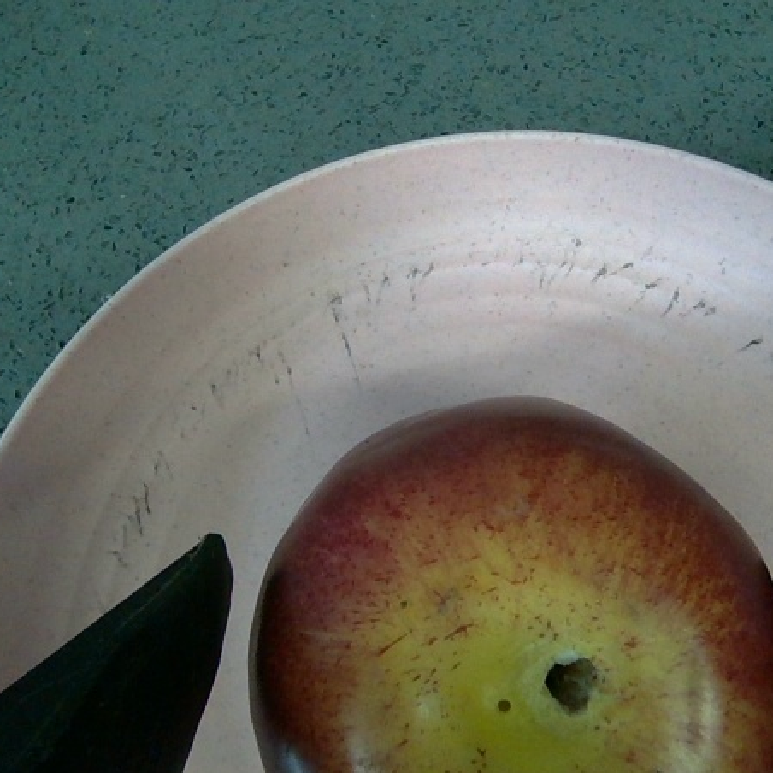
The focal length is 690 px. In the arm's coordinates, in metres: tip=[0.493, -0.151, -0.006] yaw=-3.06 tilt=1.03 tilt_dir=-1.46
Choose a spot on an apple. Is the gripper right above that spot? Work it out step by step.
Apple: pixel (513, 623)
Where the gripper would land: (498, 564)
Offset right in the picture ≈ 0.000 m
Offset up in the picture ≈ -0.014 m
Picture right, in the arm's axes = (cos(yaw), sin(yaw)) = (cos(-3.06), sin(-3.06)) = (-0.997, -0.082)
Picture up, in the arm's axes = (-sin(yaw), cos(yaw)) = (0.082, -0.997)
Move = offset right × picture right + offset up × picture up = 0.000 × (-0.997, -0.082) + (-0.014) × (0.082, -0.997) = (-0.001, 0.014) m
Goal = tip + move = (0.493, -0.151) + (-0.001, 0.014) = (0.492, -0.137) m
Distance to move = √((-0.001)² + 0.014²) = 0.014 m
Lined up (within 0.02 m)? 0.014 < 0.02, so yes
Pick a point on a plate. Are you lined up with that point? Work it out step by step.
Plate: pixel (650, 286)
Where the gripper would land: (498, 564)
Offset right in the picture ≈ 0.043 m
Offset up in the picture ≈ 0.083 m
Picture right, in the arm's axes = (cos(yaw), sin(yaw)) = (cos(-3.06), sin(-3.06)) = (-0.997, -0.082)
Picture up, in the arm's axes = (-sin(yaw), cos(yaw)) = (0.082, -0.997)
Move = offset right × picture right + offset up × picture up = 0.043 × (-0.997, -0.082) + 0.083 × (0.082, -0.997) = (-0.036, -0.086) m
Goal = tip + move = (0.493, -0.151) + (-0.036, -0.086) = (0.457, -0.237) m
Distance to move = √((-0.036)² + (-0.086)²) = 0.093 m
Lined up (within 0.02 m)? 0.093 ≥ 0.02, so no
